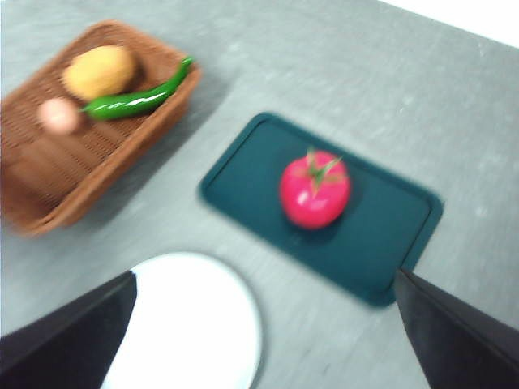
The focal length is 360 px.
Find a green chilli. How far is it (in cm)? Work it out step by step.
Location: (136, 99)
Edges: (94, 118), (186, 76)
Apparent span = sqrt((186 - 94)^2 + (118 - 76)^2) = 101 px
Physical span ≈ 13.8 cm
Distance from the camera = focal length * physical span / apparent span = 360 * 13.8 / 101 = 49.2 cm
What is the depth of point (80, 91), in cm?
48.4
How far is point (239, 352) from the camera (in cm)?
38.1
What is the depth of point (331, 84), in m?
0.529
